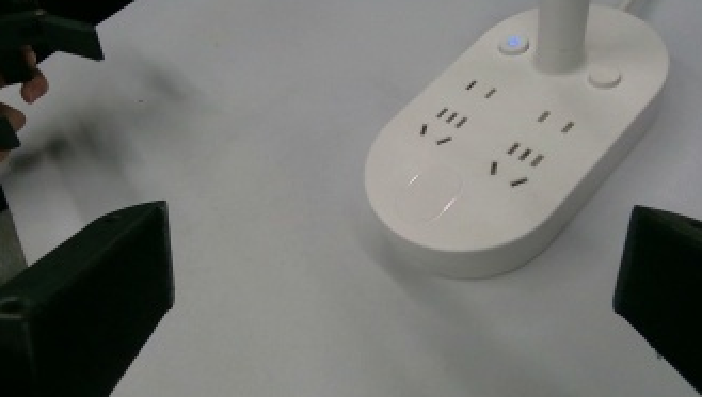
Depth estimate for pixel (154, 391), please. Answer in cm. 24.2 centimetres
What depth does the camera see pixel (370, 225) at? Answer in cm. 25.7 centimetres
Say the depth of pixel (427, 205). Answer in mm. 217 millimetres
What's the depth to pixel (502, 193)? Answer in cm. 20.9 centimetres
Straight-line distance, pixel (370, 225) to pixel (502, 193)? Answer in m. 0.077 metres
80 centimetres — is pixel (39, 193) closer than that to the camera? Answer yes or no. yes
